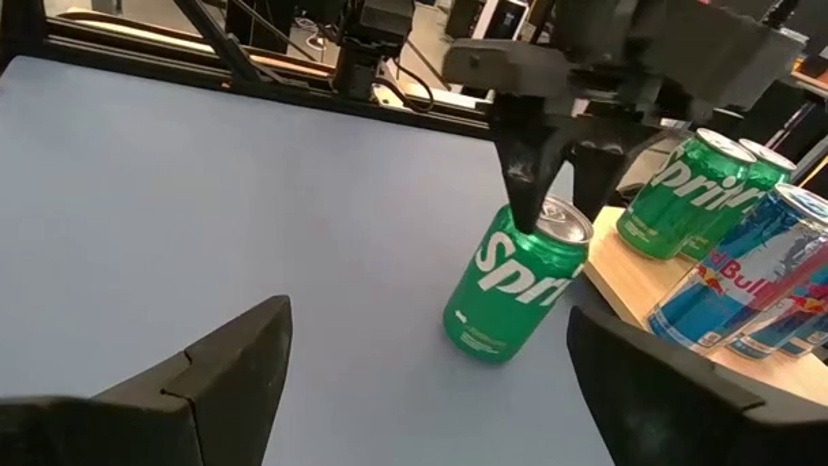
Along the direction of approach, how far does the green Sprite can seen at (526, 265) lie ahead of the tips? A rough figure will do. Don't use digits.
fifteen centimetres
Is the green Sprite can seen at (526, 265) to the gripper's left or to its right?
right
How far does the hand need to go straight ahead to be even with the green canned beverage seen at (771, 169)? A rough figure will do. Don't use digits.
thirty centimetres
